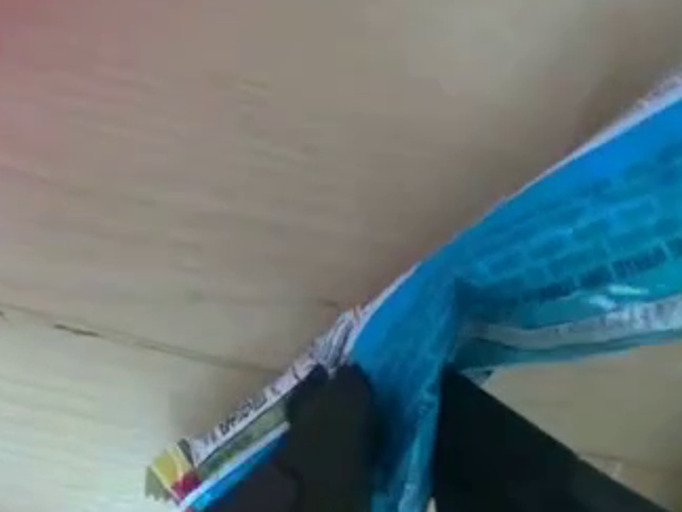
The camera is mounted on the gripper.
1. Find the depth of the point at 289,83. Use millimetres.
108
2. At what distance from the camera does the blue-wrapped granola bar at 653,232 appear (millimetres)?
86
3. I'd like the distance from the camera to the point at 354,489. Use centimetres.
6.7
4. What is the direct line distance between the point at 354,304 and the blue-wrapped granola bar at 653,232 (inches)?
2.1
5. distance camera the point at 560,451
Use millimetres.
73
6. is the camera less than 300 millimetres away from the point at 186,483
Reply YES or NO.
YES
